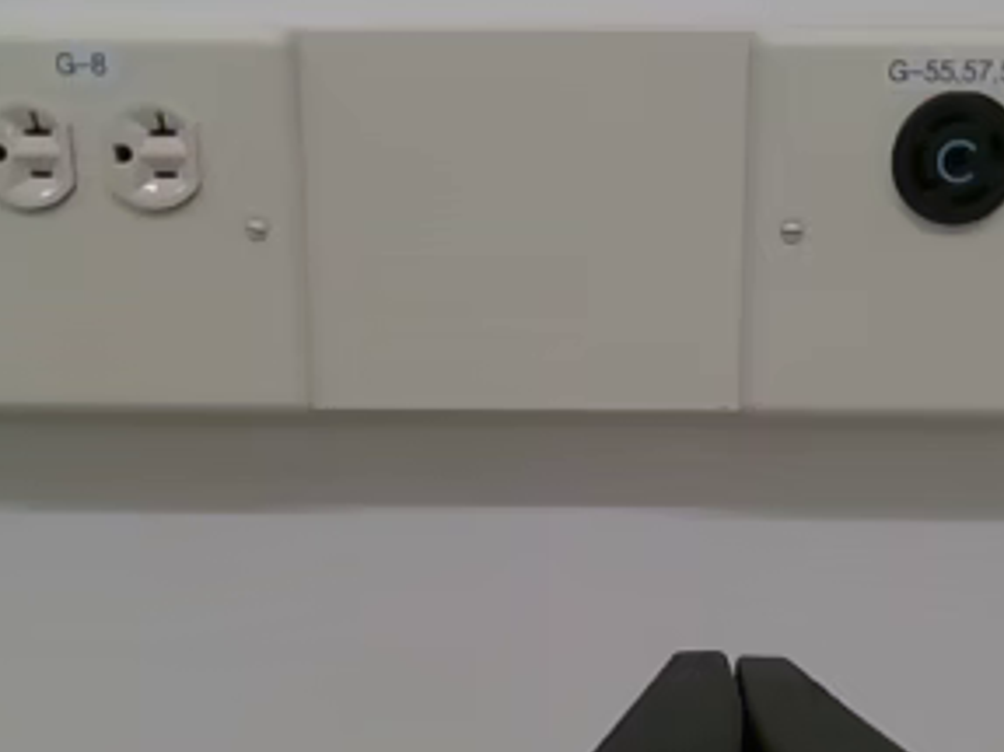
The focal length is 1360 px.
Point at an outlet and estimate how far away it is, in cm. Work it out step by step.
Location: (22, 141)
Endpoints: (27, 106), (27, 211)
Size in pixels = 211 - 106 = 105 px
Actual size: about 3.3 cm
Distance from the camera = focal length * actual size / size in pixels = 1360 * 3.3 / 105 = 42.7 cm
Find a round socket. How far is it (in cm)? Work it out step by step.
Location: (956, 152)
Endpoints: (958, 92), (958, 225)
Size in pixels = 225 - 92 = 133 px
Actual size: about 4.1 cm
Distance from the camera = focal length * actual size / size in pixels = 1360 * 4.1 / 133 = 41.9 cm
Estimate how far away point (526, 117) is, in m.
0.427
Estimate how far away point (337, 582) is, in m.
0.527
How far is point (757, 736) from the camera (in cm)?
8.9
